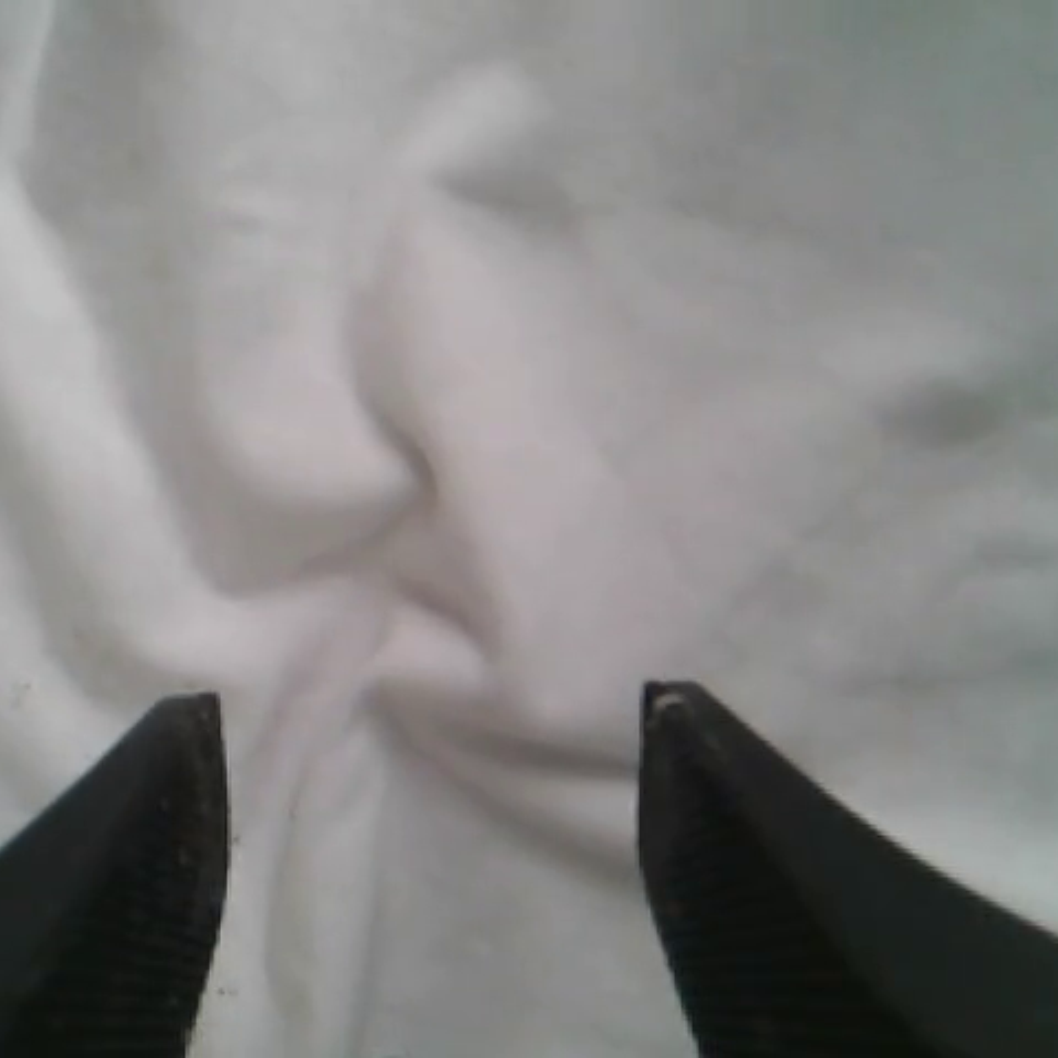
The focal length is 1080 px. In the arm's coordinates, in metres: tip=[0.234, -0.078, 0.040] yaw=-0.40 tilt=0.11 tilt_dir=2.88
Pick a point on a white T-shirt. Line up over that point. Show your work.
White T-shirt: at (415, 375)
Where the gripper would land: (463, 558)
Offset right in the picture: about -0.008 m
Offset up in the picture: about 0.028 m
Picture right, in the arm's axes = (cos(yaw), sin(yaw)) = (cos(-0.40), sin(-0.40)) = (0.921, -0.389)
Picture up, in the arm's axes = (-sin(yaw), cos(yaw)) = (0.389, 0.921)
Move = offset right * picture right + offset up * picture up = -0.008 * (0.921, -0.389) + 0.028 * (0.389, 0.921) = (0.004, 0.029) m
New position = tip + move = (0.234, -0.078) + (0.004, 0.029) = (0.238, -0.049) m
Distance to move = sqrt(0.004^2 + 0.029^2) = 0.029 m
Lined up before moving (within 0.02 m)? 0.029 >= 0.02, so no
